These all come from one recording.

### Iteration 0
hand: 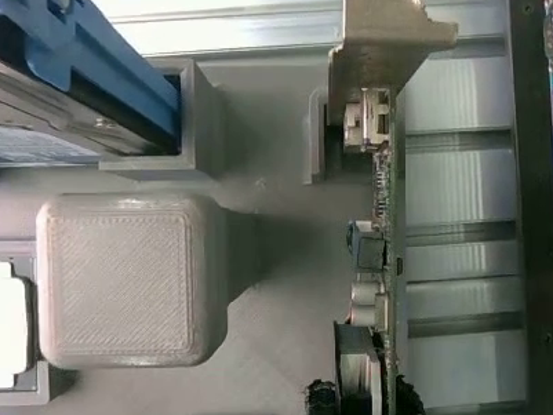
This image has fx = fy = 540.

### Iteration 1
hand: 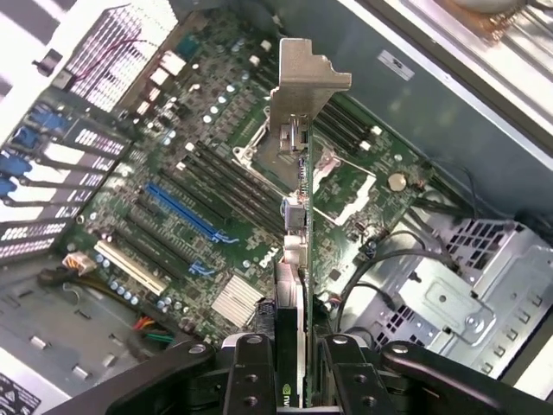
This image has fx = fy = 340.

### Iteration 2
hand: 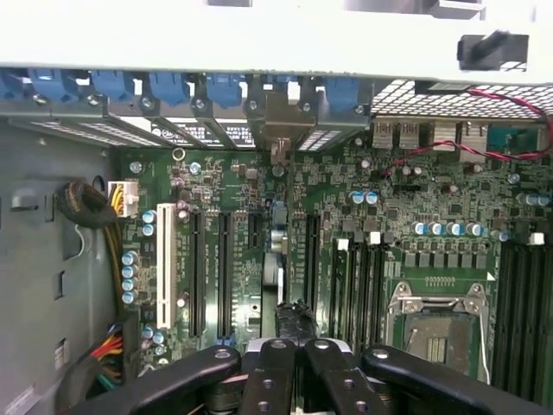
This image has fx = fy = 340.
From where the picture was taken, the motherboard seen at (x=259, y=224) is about 241 mm away.
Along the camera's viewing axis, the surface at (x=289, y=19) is 88 mm out.
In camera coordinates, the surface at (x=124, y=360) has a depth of 223 mm.
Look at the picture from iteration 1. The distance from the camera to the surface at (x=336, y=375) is 85 mm.
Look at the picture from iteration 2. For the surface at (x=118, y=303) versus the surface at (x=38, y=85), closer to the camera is the surface at (x=38, y=85).
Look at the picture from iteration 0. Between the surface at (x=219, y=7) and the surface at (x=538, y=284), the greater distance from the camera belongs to the surface at (x=219, y=7).
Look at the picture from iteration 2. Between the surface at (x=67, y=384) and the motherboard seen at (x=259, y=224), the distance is 144 mm.
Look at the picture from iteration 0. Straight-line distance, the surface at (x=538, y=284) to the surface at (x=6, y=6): 199 mm.
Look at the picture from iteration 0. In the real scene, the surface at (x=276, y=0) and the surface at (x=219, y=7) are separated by 24 mm, point to point.
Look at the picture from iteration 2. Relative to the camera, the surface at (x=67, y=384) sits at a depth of 183 mm.
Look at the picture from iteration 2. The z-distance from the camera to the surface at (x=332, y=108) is 128 mm.
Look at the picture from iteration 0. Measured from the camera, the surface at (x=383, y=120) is 140 mm away.
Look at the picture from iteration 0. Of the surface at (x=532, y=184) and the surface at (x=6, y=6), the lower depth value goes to the surface at (x=6, y=6).
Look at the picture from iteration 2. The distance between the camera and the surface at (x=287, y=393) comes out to 80 mm.
